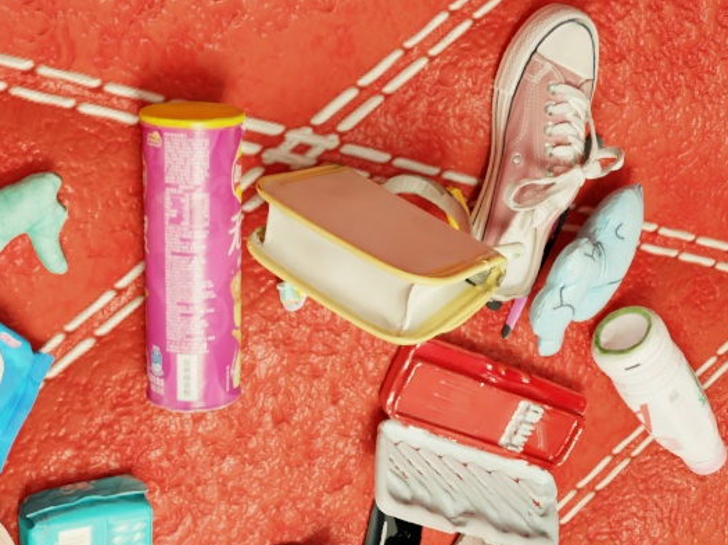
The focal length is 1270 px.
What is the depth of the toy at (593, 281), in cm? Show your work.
Edge pixels: (642, 193), (537, 342)
True size across the view ≈ 15.1 cm
Size in the image = √((642 - 537)² + (342 - 193)²) = 182 px
Depth = focal length · true size / size in the image = 1270 · 15.1 / 182 = 105.4 cm
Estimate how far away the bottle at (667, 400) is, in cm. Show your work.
Edge pixels: (609, 313), (715, 472)
True size across the view ≈ 17.3 cm
Size in the image = √((715 - 609)² + (472 - 313)²) = 191 px
Depth = focal length · true size / size in the image = 1270 · 17.3 / 191 = 115.0 cm
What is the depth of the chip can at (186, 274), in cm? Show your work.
Edge pixels: (192, 100), (192, 411)
True size across the view ≈ 21.8 cm
Size in the image = 411 - 100 = 311 px
Depth = focal length · true size / size in the image = 1270 · 21.8 / 311 = 89.0 cm
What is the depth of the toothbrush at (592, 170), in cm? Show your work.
Edge pixels: (620, 150), (501, 335)
True size across the view ≈ 18.5 cm
Size in the image = √((620 - 501)² + (335 - 150)²) = 220 px
Depth = focal length · true size / size in the image = 1270 · 18.5 / 220 = 106.8 cm
